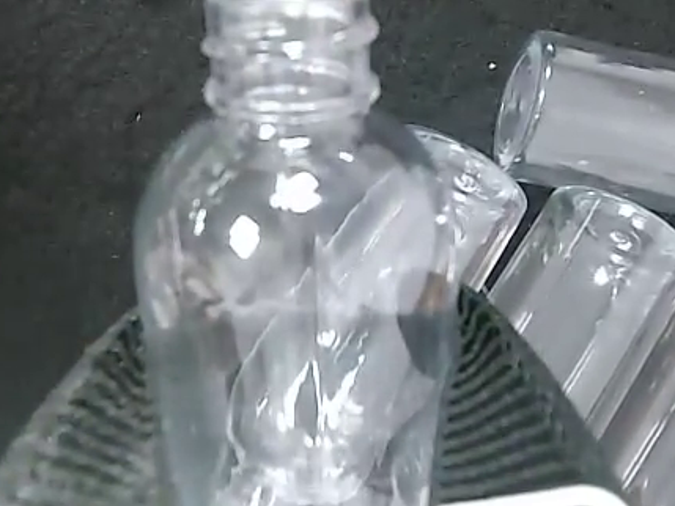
Query: Checking: how far is pixel (106, 170) from my camera right now? [centimetres] Don't use digits.
Result: twenty-one centimetres
Query: How far is pixel (656, 299) from where the picture was taken? [centimetres] Don't use digits.
Result: nineteen centimetres
Query: Give me the depth of pixel (40, 187). [centimetres] Don't use digits.
Result: twenty-one centimetres
Query: Work out how far pixel (106, 170) is from pixel (93, 247). [centimetres] Don't use digits.
Result: two centimetres
Query: Find out if pixel (636, 183) is farther than 40 centimetres from the camera
(Y/N)
Result: N
Query: Please report the distance between the lens and pixel (672, 326). [centimetres] Don't use digits.
Result: twenty centimetres
Query: Give me the depth of pixel (93, 247). [centimetres] Don't use digits.
Result: twenty-one centimetres
